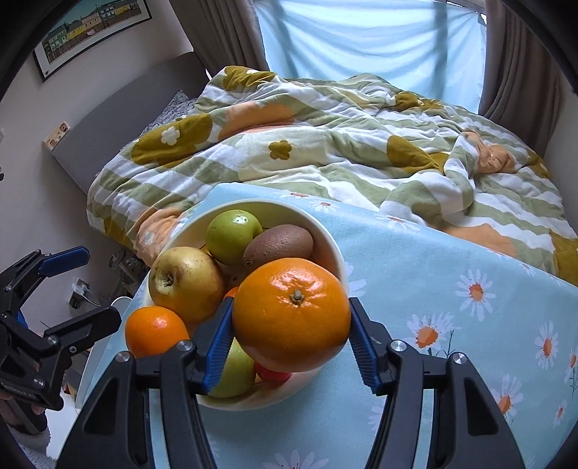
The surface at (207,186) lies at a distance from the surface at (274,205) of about 47.2 centimetres.
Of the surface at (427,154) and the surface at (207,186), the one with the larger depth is the surface at (207,186).
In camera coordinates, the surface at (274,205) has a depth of 21.8 centimetres.
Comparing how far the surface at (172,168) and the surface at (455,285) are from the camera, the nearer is the surface at (455,285).
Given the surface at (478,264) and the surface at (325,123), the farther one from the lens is the surface at (325,123).
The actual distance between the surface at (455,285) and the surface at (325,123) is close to 66.1 centimetres.
